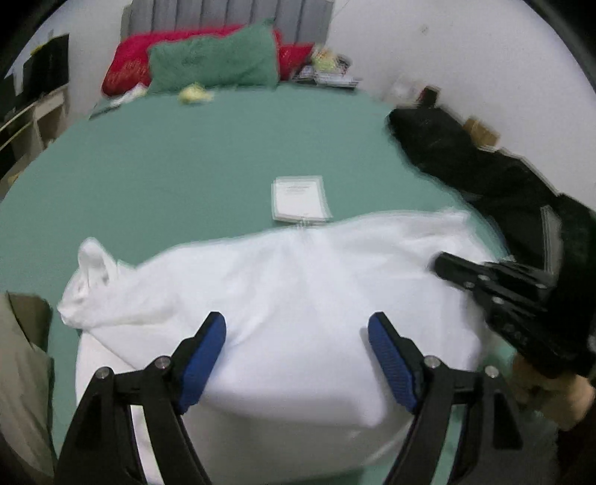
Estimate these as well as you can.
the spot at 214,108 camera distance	19.0 in
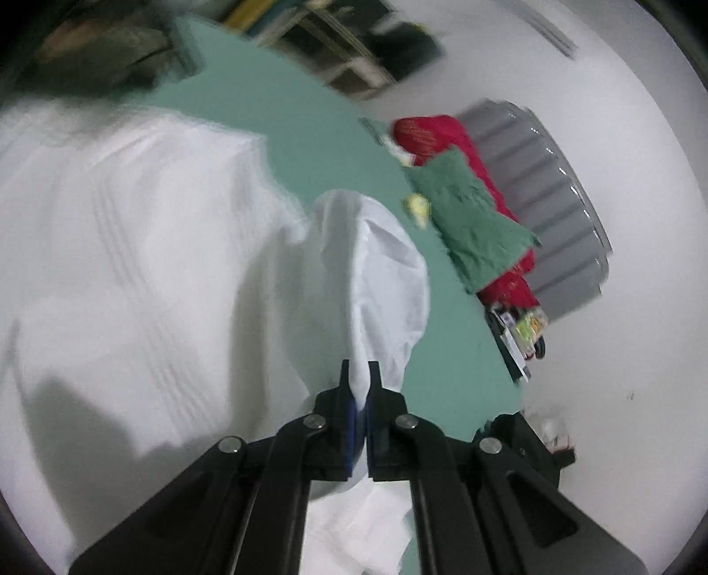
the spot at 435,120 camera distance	48.8 in
